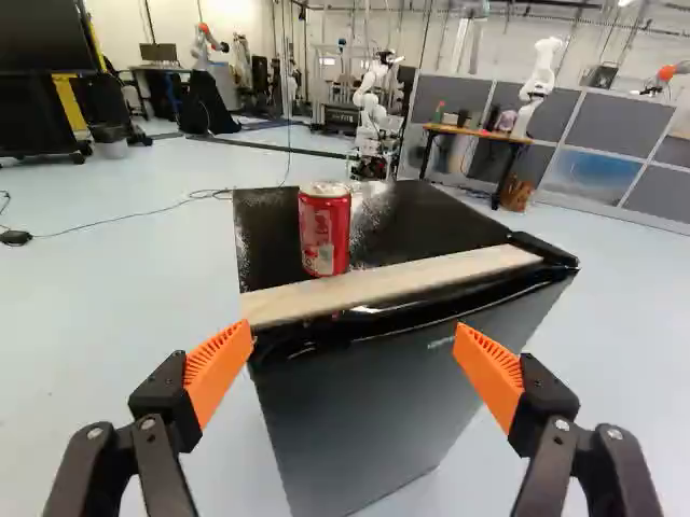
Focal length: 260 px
whether the red can seen at 325,231 is farther from the viewer than pixel 467,212
Answer yes or no.
no

The fridge seen at 367,400 — depth? Reply in plain English.
35.0 cm from the camera.

I need to know: is pixel 177,243 nearer the camera than pixel 597,227 is? Answer yes or no.
yes

Please tell me the depth of pixel 248,339 as seen from the camera. Reply in plain English.
Roughly 17.6 cm.

Which has the larger depth value, pixel 253,434 or pixel 183,255? Reply in plain English.
Pixel 183,255 is more distant.

